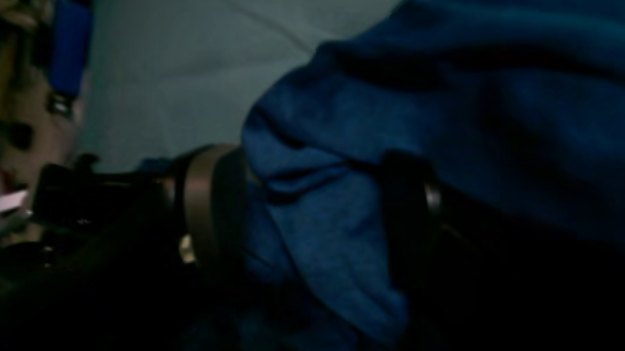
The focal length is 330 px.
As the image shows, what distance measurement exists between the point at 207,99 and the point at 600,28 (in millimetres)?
211

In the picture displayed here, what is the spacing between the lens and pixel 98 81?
39.1cm

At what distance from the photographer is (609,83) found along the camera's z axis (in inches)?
3.23

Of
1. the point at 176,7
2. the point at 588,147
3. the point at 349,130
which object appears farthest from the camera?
the point at 176,7

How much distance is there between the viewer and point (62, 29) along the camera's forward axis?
0.432 m

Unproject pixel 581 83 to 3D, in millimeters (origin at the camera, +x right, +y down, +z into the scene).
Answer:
(70, -24, 85)

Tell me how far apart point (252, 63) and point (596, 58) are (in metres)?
0.171

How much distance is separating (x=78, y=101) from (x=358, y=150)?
0.464 metres

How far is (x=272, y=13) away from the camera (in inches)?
8.03

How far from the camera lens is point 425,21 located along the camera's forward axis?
0.111 m

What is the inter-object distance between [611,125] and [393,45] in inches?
2.57

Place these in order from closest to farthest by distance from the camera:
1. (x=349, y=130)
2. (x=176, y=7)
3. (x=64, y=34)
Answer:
(x=349, y=130)
(x=176, y=7)
(x=64, y=34)

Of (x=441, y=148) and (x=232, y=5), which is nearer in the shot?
(x=441, y=148)

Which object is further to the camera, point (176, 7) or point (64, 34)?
point (64, 34)

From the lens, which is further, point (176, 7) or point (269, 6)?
point (176, 7)

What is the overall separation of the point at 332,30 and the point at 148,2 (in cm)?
26.1

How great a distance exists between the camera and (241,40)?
0.220 meters

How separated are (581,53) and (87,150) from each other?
1.451ft

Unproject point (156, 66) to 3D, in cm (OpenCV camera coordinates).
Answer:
(-13.9, -9.8, 29.6)

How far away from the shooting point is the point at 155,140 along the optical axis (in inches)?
10.80

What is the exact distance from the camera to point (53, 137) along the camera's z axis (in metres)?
0.484

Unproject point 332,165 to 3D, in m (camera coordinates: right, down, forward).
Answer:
(0.007, -0.003, 0.119)

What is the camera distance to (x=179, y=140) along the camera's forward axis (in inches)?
9.75
